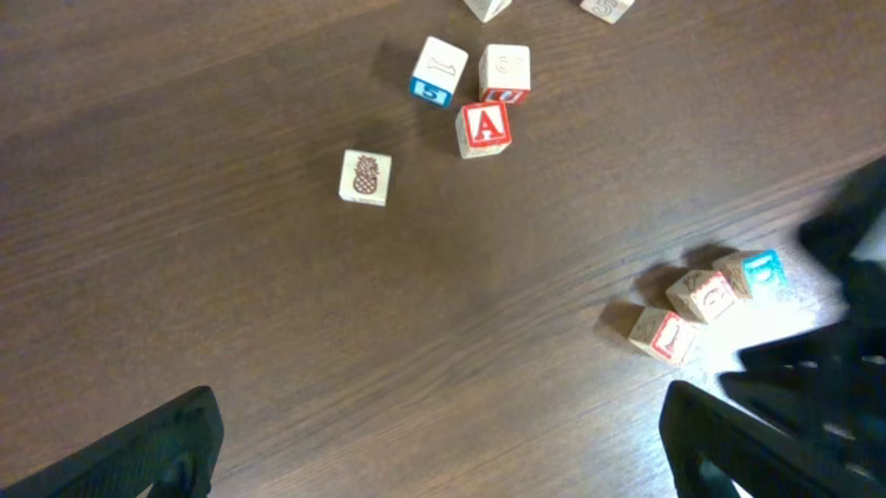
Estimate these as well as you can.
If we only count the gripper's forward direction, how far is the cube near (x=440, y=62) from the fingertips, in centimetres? about 25.4 centimetres
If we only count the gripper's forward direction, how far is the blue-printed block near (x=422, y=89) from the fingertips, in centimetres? about 25.9 centimetres
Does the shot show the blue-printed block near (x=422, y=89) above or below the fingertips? above
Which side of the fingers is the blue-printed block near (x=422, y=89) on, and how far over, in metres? left: 0.015 metres
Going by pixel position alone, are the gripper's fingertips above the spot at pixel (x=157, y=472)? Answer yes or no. yes
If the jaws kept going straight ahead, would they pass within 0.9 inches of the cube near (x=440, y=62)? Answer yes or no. no
